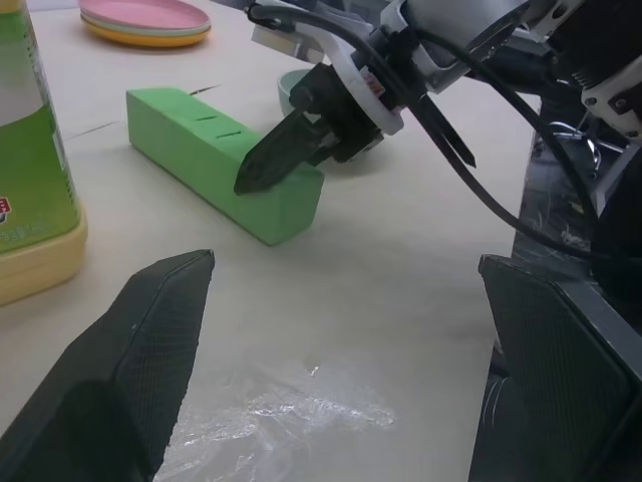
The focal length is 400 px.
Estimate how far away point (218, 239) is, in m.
0.28
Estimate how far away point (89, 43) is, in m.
0.53
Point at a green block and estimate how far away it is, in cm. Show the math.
Pixel: (184, 135)
Edges: (198, 192), (239, 123)
Span in the image = √((239 − 198)² + (192 − 123)²) = 80 px
Actual span ≈ 6.1 cm
Distance from the camera = focal length × actual span / span in the image = 400 × 6.1 / 80 = 30.5 cm
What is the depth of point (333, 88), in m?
0.22
